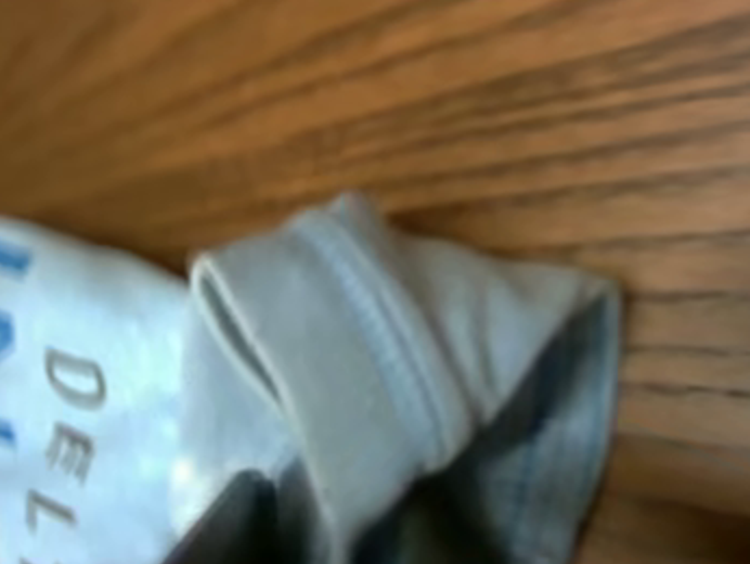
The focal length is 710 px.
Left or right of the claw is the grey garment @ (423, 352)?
From the hand's current position, the grey garment @ (423, 352) is to the right.
